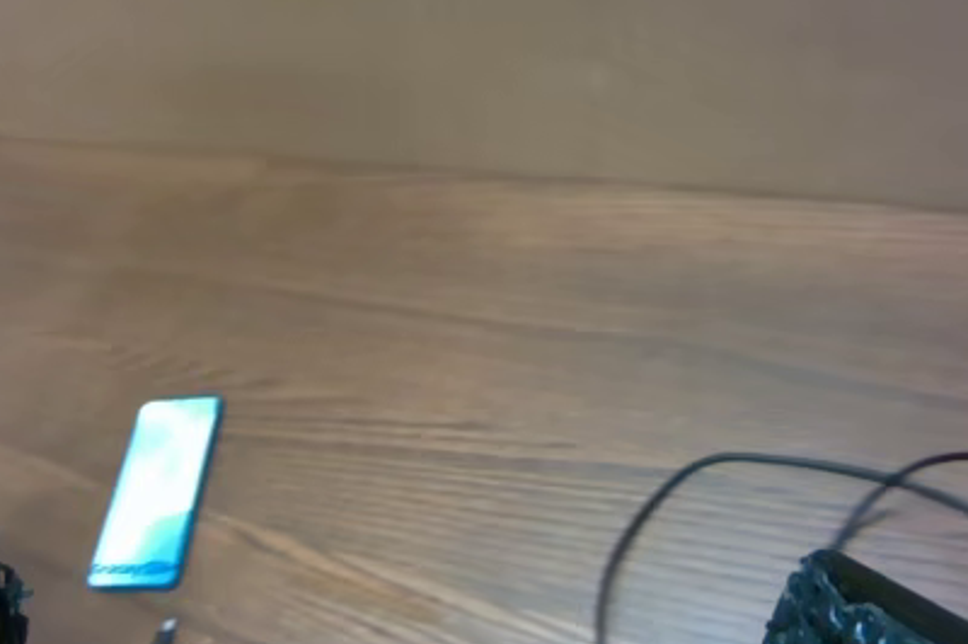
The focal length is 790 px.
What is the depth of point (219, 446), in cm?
63.6
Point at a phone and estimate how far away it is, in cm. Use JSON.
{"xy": [143, 541], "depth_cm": 59.1}
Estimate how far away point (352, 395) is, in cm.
63.2
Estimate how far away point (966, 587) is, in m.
0.439
